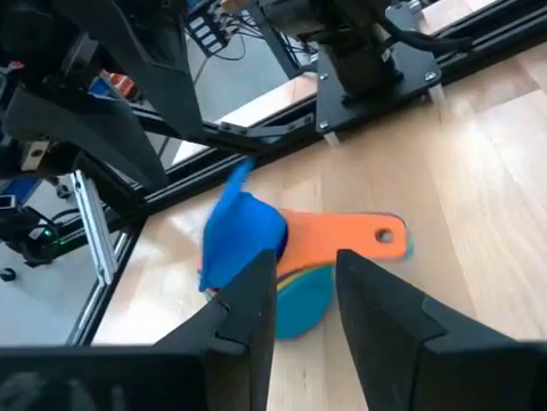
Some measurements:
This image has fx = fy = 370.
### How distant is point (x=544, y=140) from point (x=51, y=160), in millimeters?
323 mm.

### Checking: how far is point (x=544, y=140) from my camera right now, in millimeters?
247 mm.

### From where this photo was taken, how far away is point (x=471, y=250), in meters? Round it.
0.23 m.

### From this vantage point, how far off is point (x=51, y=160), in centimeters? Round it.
23 cm.

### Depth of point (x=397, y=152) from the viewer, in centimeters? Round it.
32 cm.

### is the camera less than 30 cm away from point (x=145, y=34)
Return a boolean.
True

